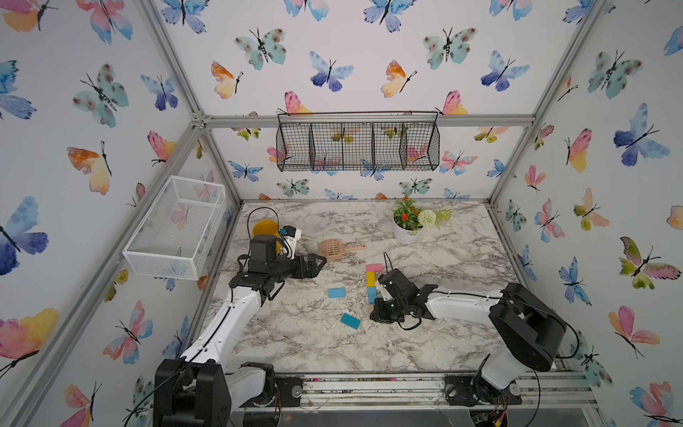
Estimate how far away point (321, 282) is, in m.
0.98
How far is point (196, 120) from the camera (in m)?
0.93
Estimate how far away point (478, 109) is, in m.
0.95
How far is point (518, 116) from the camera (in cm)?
95.2
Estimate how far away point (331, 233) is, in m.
1.12
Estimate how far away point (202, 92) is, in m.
0.90
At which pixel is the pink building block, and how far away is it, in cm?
(370, 268), 102.3 cm
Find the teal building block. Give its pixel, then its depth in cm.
(354, 323), 88.0 cm
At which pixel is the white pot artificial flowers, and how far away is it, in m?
(409, 220), 0.970 m
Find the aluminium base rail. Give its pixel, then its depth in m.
(331, 390), 0.767 m
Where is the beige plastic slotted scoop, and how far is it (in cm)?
(331, 249), 104.7 cm
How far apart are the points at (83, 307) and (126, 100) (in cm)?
51.4
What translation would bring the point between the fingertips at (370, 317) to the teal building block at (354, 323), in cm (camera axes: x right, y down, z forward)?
-5.1, 2.0, 0.4
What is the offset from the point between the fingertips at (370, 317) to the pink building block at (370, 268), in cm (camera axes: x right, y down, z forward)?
1.0, -13.7, 14.7
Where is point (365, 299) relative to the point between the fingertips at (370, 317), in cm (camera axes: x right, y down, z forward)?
-1.2, -4.3, 5.6
